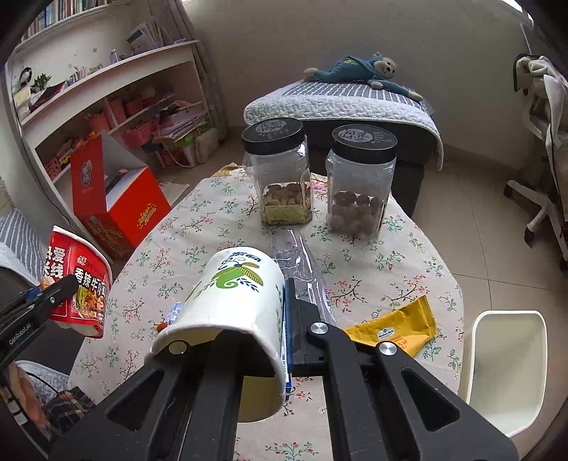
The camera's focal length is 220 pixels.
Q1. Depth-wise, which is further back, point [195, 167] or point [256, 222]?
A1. Point [195, 167]

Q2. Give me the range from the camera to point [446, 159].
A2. ~92.7cm

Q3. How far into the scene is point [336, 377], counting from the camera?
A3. ~5.4cm

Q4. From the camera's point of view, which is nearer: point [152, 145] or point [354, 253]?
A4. Point [354, 253]

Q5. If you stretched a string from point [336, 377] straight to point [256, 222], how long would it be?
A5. ~36.1cm

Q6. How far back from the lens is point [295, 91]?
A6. ~60.4cm

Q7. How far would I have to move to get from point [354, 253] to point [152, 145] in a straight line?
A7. ~129.5cm

